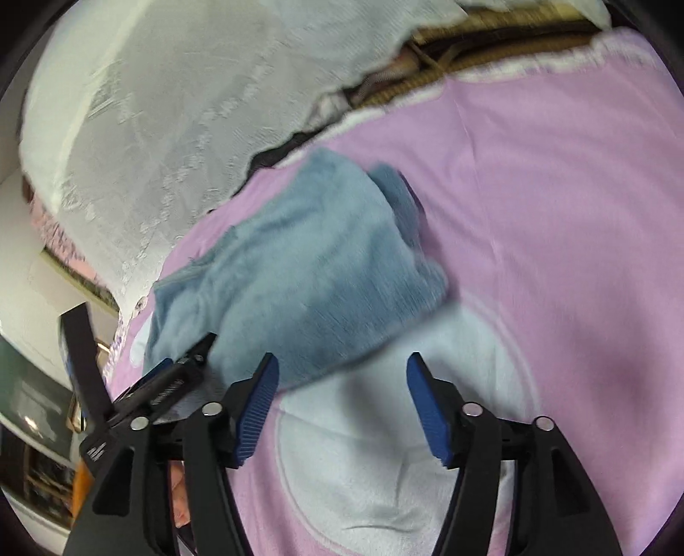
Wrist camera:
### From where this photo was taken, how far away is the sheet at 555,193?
12.4 centimetres.

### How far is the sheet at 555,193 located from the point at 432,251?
10.0 centimetres.

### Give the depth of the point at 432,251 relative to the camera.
16.7 centimetres.

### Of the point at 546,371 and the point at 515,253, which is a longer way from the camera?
The point at 515,253.

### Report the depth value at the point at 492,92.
18.8 centimetres.

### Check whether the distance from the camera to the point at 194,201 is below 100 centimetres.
Yes.

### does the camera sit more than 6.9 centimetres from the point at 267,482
Yes.

